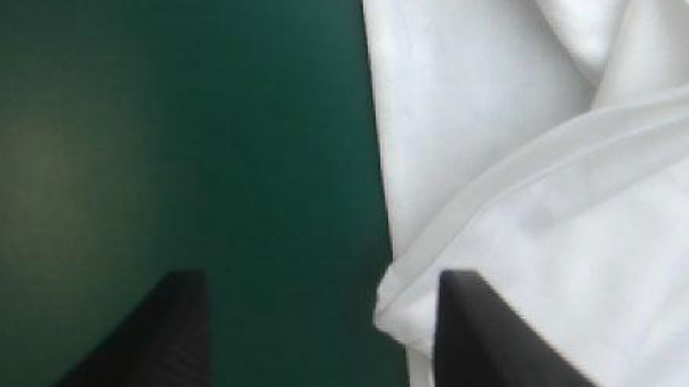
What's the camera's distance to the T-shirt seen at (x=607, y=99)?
22.6 cm.
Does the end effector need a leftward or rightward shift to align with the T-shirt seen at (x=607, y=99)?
Right.
